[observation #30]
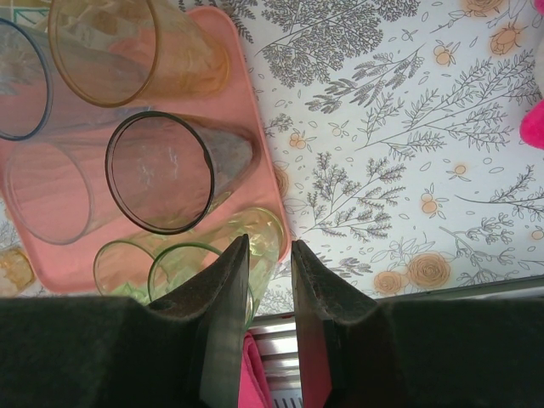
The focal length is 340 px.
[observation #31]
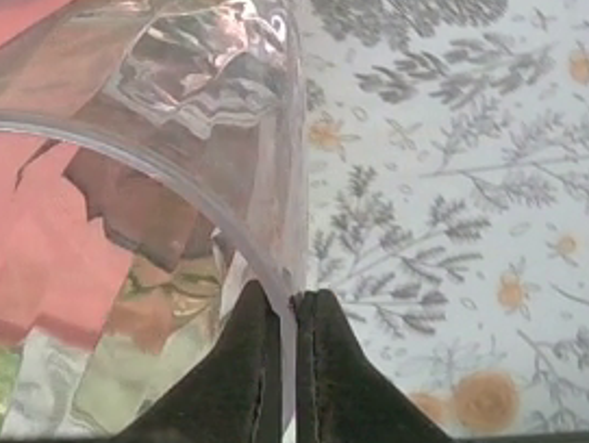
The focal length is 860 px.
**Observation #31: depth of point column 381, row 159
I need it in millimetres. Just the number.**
468

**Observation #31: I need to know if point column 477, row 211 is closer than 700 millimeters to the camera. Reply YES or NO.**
YES

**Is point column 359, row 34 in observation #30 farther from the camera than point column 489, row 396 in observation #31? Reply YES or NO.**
NO

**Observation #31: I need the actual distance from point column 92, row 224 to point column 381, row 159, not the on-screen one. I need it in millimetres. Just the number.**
288

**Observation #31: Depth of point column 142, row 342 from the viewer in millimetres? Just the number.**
186

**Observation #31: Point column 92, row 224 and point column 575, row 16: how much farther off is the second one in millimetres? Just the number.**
257

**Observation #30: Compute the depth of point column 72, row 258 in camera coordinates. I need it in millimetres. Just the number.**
454

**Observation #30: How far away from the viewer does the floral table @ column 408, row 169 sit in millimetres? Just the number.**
312

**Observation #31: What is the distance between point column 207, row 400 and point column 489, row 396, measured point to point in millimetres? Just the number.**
433

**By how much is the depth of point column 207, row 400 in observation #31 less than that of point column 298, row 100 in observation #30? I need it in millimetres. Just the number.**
229

